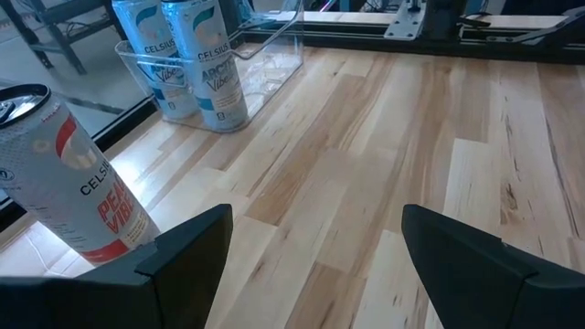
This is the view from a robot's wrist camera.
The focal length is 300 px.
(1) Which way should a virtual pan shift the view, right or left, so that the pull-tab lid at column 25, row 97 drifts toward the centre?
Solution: Left
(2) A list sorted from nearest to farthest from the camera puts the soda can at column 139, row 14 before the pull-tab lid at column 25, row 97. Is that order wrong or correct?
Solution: Wrong
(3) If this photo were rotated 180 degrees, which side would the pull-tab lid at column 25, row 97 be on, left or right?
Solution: Right
